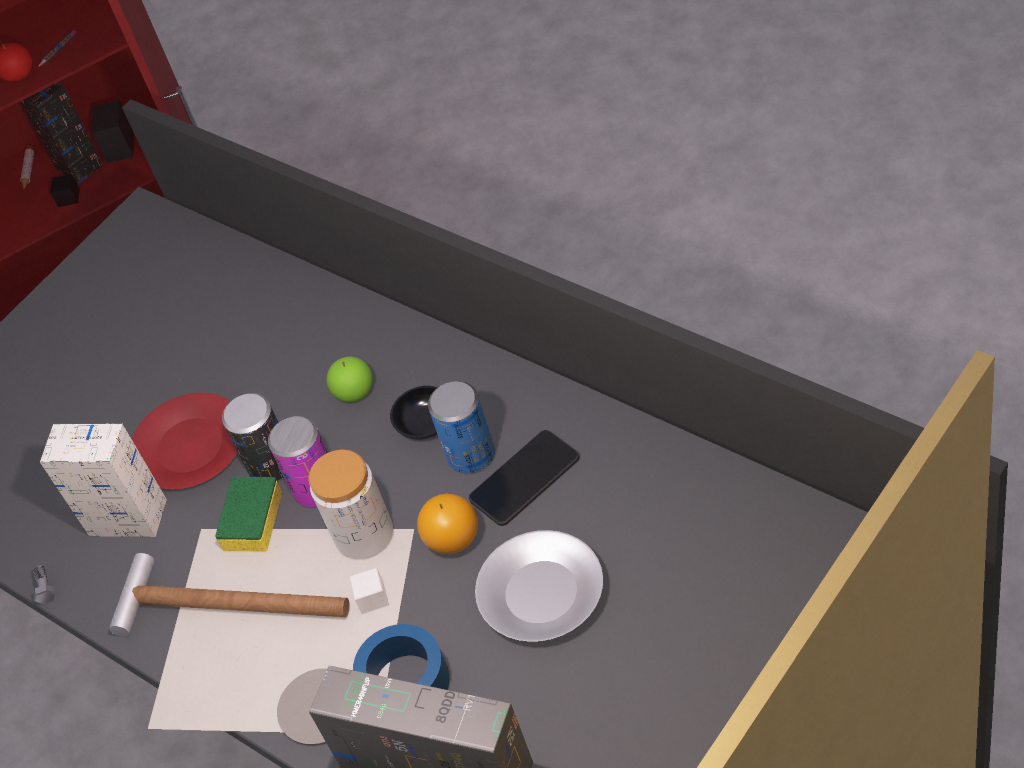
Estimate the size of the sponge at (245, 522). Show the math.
Actual size ≈ 10.2 cm
Edges: (239, 550), (257, 477)
Apparent size = √((257 - 239)² + (550 - 477)²) = 75 px
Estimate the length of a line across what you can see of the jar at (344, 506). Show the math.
Actual size ≈ 7.7 cm
Edges: (322, 517), (378, 491)
Apparent size = √((378 - 322)² + (517 - 491)²) = 62 px
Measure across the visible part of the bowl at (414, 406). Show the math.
Actual size ≈ 7.3 cm
Edges: (414, 388), (414, 439)
Apparent size = 439 - 388 = 51 px
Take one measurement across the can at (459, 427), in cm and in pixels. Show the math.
Actual size ≈ 6.4 cm
Edges: (438, 435), (485, 419)
Apparent size = √((485 - 438)² + (435 - 419)²) = 50 px
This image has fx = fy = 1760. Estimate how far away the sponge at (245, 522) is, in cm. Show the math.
Depth = focal length × actual size / apparent size = 1760 × 10.2 / 75 = 239.4 cm
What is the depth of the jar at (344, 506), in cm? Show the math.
Depth = focal length × actual size / apparent size = 1760 × 7.7 / 62 = 218.6 cm
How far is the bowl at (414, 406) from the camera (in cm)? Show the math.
Depth = focal length × actual size / apparent size = 1760 × 7.3 / 51 = 251.9 cm
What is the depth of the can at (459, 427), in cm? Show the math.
Depth = focal length × actual size / apparent size = 1760 × 6.4 / 50 = 225.3 cm
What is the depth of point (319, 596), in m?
2.22
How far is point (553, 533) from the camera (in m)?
2.22
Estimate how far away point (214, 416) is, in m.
2.46
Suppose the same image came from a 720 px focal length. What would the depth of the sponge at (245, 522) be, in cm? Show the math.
Depth = focal length × actual size / apparent size = 720 × 10.2 / 75 = 97.9 cm
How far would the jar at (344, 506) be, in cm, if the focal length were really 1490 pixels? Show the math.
Depth = focal length × actual size / apparent size = 1490 × 7.7 / 62 = 185.0 cm
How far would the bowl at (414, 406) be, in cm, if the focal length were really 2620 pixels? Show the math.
Depth = focal length × actual size / apparent size = 2620 × 7.3 / 51 = 375.0 cm
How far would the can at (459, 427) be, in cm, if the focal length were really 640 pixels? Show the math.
Depth = focal length × actual size / apparent size = 640 × 6.4 / 50 = 81.9 cm
